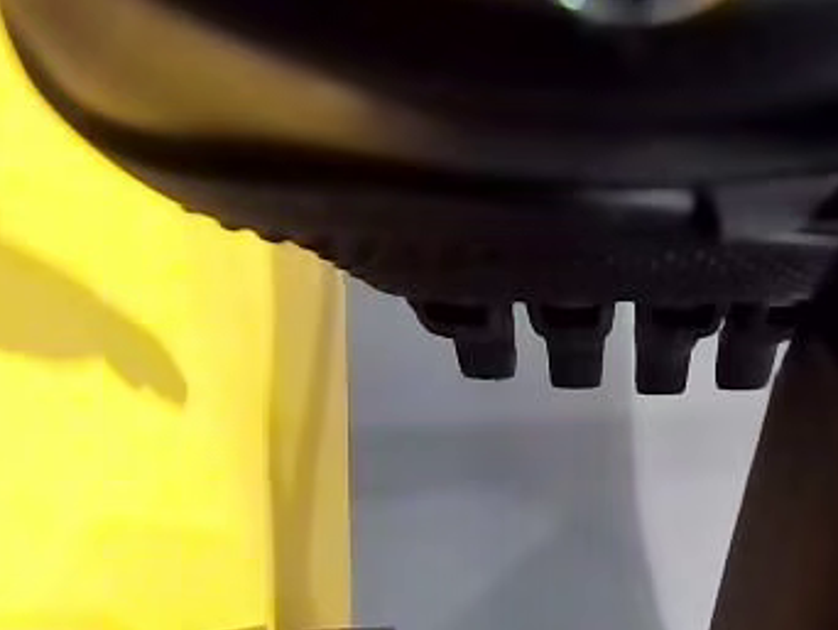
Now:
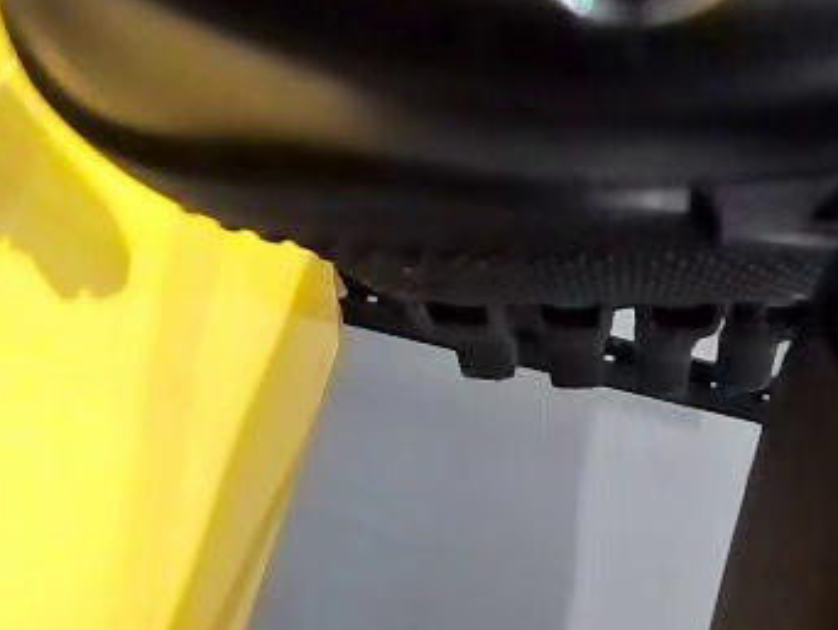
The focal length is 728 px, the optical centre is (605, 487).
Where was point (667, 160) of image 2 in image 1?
on the gripper
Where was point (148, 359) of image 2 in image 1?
out of view
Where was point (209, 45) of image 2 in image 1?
on the gripper
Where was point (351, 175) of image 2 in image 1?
on the gripper
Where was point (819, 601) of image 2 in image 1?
on the gripper
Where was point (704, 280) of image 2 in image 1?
on the gripper
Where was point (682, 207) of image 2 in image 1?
on the gripper
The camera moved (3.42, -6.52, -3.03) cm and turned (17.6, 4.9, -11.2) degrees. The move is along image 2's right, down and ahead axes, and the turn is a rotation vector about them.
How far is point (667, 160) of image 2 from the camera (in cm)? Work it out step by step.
Match in image 1: it moves with the camera, so can't triangulate
Depth ~ 4.7 cm
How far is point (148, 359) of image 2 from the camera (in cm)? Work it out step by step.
Match in image 1: out of view, so can't triangulate
Depth ~ 27.0 cm
